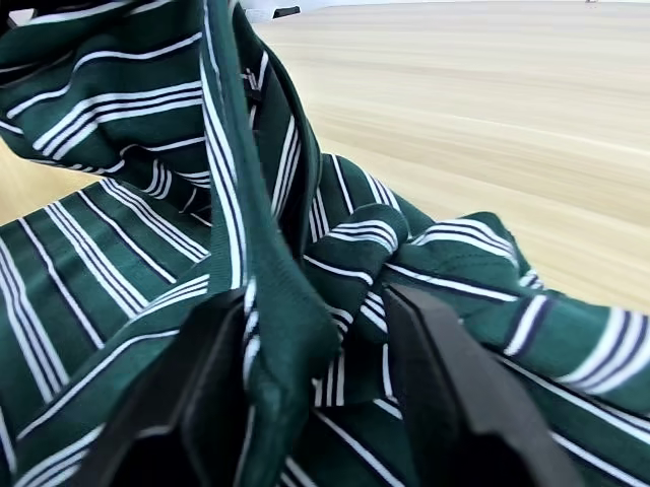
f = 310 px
[request] Find the depth of point [416, 109].
[reply] 10.4 inches.
[request] Find the depth of point [217, 147].
[reply] 3.6 inches.
[request] Find the depth of point [10, 114].
[reply] 4.9 inches.
[request] Find the depth of point [112, 144].
[reply] 5.3 inches.
[request] Find the depth of point [622, 458].
[reply] 3.4 inches.
